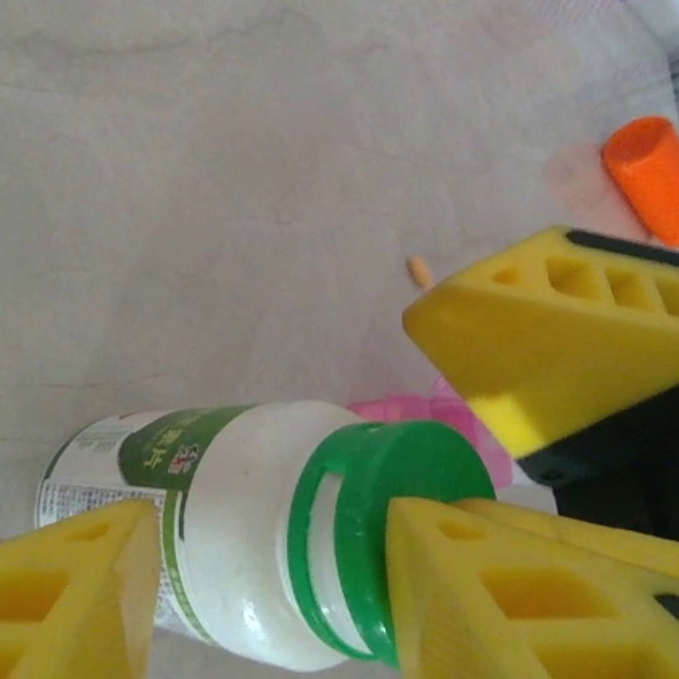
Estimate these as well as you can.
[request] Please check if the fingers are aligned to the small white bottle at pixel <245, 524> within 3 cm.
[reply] yes
